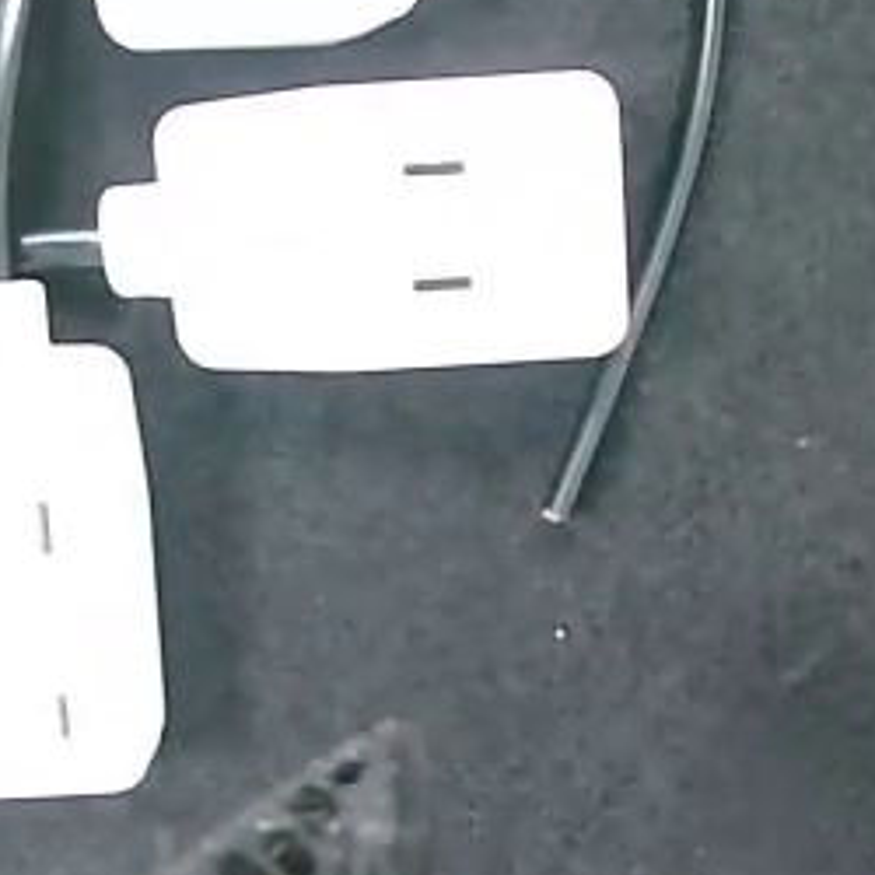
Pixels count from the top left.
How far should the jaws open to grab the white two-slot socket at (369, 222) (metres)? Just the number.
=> 0.029
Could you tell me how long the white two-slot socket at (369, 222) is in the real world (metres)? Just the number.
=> 0.056
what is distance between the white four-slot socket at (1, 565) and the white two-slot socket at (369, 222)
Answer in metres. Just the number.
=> 0.054
